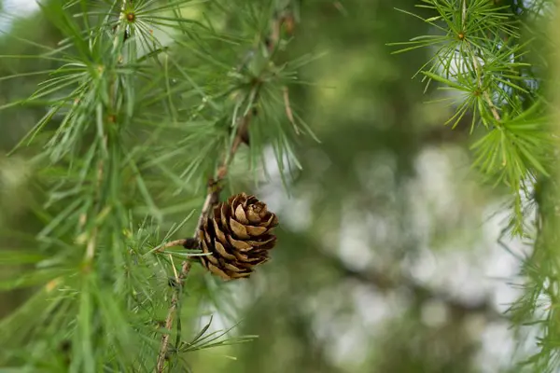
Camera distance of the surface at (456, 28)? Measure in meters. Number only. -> 0.308
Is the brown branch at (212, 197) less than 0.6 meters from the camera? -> Yep
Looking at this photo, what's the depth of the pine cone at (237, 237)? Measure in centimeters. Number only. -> 30.3
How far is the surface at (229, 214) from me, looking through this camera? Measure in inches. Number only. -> 12.0
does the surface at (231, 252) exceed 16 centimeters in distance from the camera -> Yep
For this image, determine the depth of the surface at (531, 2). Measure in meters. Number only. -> 0.335
